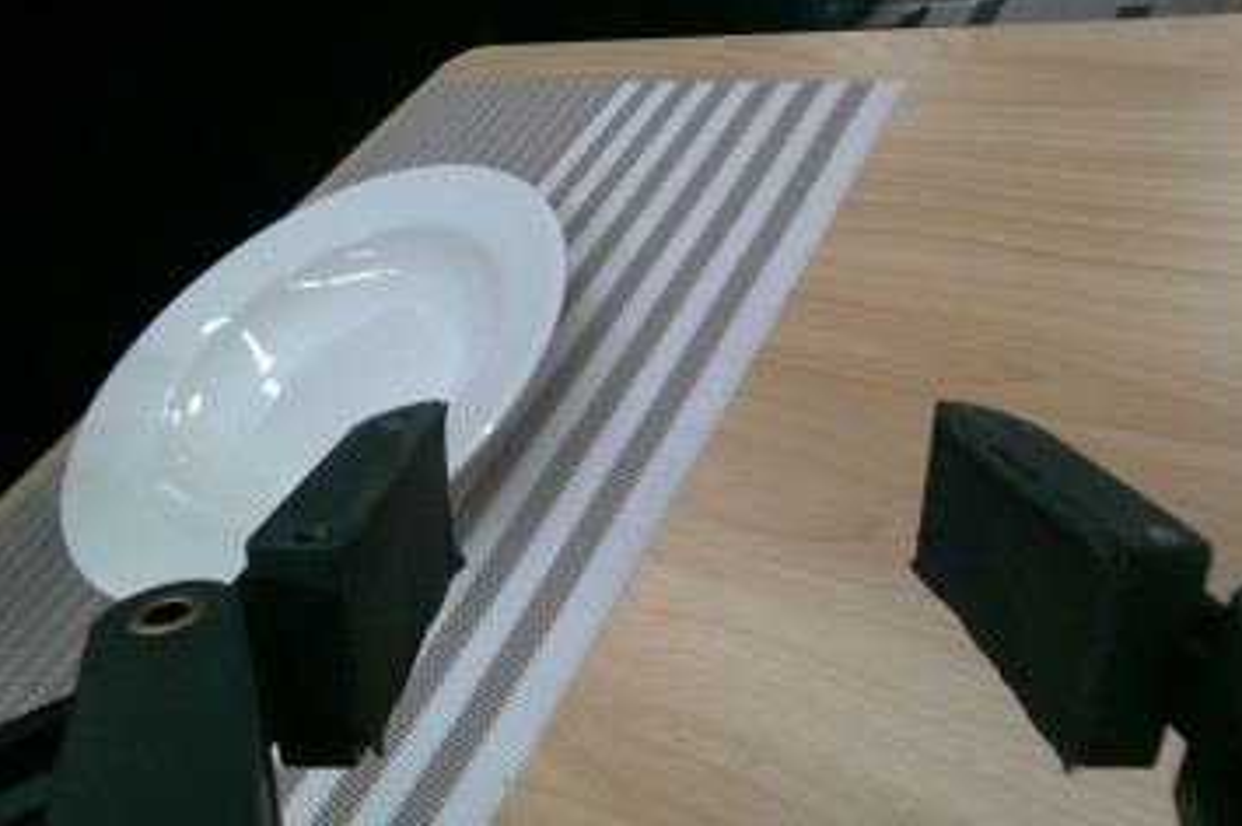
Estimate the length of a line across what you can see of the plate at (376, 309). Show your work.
Real span ≈ 20.5 cm
Opposite edges: (63, 488), (564, 253)
Apparent span = √((564 − 63)² + (488 − 253)²) = 553 px
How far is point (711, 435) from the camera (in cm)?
24.3
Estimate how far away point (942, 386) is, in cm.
22.6
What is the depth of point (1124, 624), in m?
0.067
